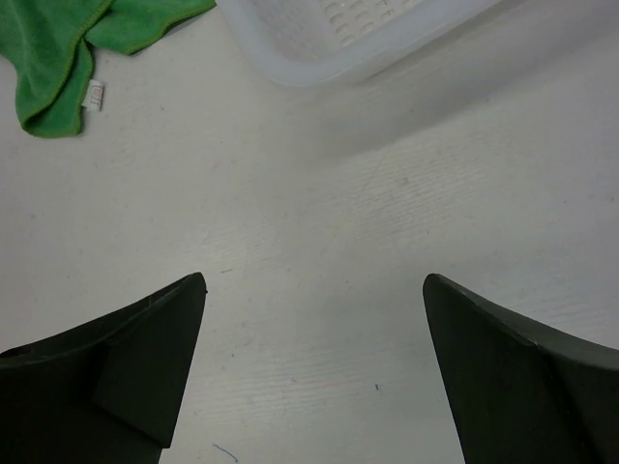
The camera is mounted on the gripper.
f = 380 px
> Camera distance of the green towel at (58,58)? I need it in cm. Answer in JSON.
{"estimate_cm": 32.3}
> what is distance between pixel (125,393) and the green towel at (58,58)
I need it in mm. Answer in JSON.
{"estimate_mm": 350}
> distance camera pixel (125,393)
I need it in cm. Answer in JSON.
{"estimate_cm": 8.8}
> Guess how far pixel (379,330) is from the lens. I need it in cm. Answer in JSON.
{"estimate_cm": 26.8}
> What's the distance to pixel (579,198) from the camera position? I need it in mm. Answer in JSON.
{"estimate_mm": 237}
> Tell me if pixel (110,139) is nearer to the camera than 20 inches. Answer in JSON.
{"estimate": true}
